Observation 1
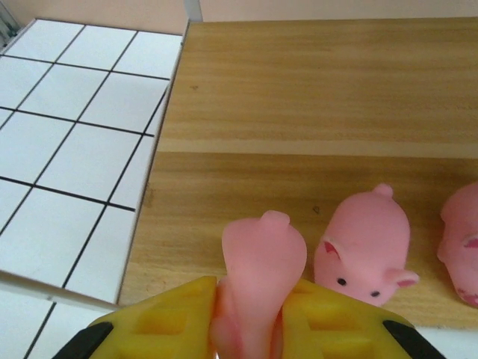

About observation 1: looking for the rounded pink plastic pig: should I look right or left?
right
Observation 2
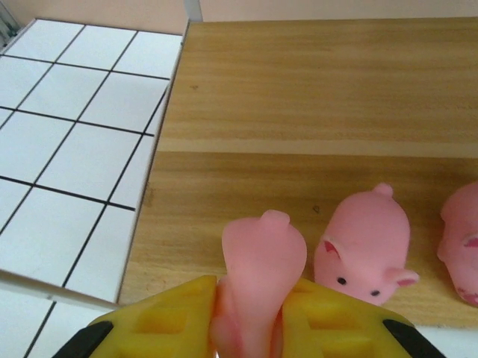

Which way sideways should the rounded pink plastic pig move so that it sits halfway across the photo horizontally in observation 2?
left
